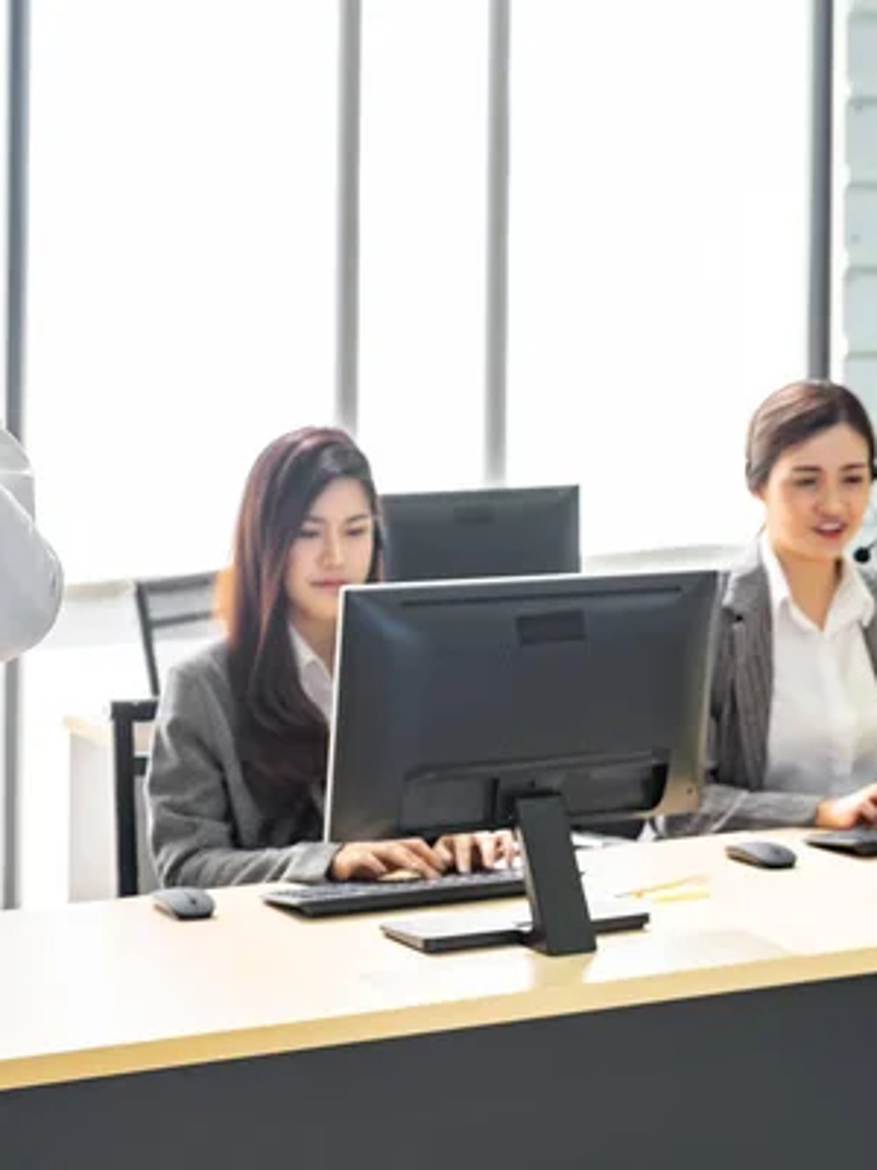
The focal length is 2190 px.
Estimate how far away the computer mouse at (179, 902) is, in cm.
280.6
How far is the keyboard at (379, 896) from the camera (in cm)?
284.8
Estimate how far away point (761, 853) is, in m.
3.107
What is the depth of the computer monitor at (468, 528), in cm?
360.9
